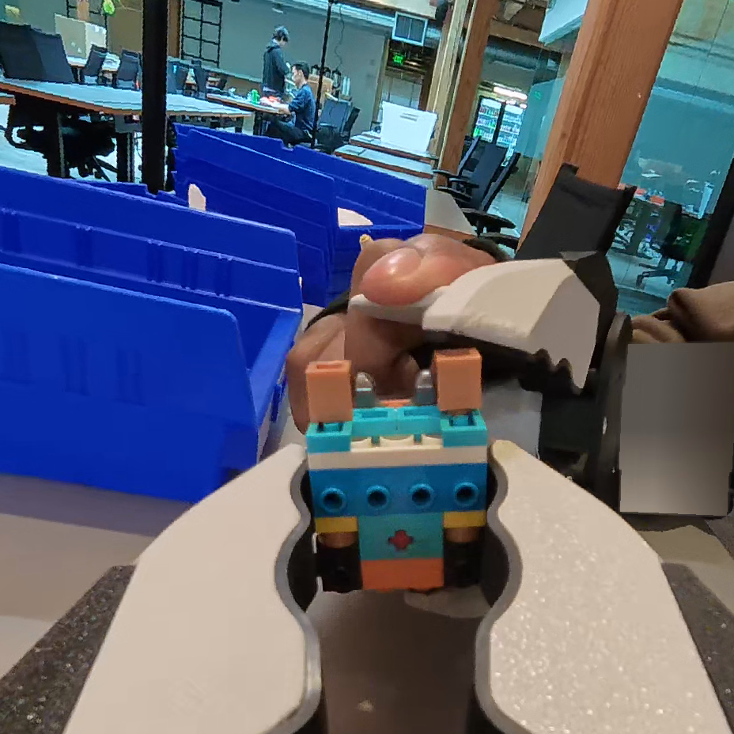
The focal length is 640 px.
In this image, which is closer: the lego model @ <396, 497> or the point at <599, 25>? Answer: The lego model @ <396, 497>, it seems.
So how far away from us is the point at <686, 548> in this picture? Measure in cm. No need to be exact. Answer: About 36 cm.
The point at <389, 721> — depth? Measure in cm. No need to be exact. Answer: Estimated at 21 cm.
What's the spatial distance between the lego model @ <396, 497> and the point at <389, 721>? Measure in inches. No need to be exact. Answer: I'd say 6 in.
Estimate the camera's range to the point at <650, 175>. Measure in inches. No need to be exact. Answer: Somewhere near 197 in.
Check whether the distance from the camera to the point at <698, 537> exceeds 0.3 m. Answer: Yes.
